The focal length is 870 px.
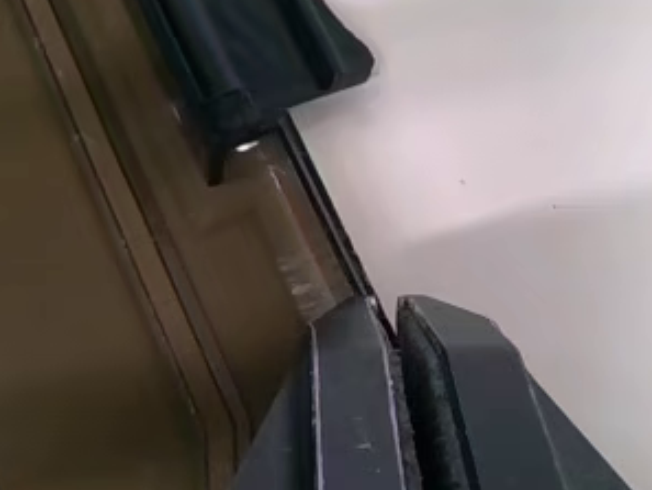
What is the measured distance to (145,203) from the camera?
0.100 m

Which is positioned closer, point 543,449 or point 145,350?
point 543,449

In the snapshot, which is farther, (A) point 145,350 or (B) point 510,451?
(A) point 145,350

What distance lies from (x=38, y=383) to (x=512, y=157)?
0.071 meters

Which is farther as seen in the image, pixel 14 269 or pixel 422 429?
pixel 14 269

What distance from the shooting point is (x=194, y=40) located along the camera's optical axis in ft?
0.319

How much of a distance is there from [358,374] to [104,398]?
0.110 feet

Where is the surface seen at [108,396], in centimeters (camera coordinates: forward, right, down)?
(9.3, -2.4, 1.7)

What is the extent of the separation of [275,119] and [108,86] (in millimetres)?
22

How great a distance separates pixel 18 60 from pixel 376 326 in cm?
5.6

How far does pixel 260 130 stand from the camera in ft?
0.324

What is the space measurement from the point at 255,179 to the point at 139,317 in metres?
0.021

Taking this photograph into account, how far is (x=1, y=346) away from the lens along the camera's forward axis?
93mm

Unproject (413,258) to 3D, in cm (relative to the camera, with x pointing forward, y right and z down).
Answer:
(11.7, 1.2, 0.2)

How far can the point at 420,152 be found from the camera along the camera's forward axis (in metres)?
0.122

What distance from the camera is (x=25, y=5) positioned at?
10.6 centimetres

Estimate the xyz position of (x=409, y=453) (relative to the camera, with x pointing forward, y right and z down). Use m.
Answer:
(0.067, 0.006, 0.016)

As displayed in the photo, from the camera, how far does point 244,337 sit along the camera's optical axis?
0.097 m

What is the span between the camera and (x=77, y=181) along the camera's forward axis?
10.0 cm

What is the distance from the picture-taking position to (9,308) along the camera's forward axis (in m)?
0.094
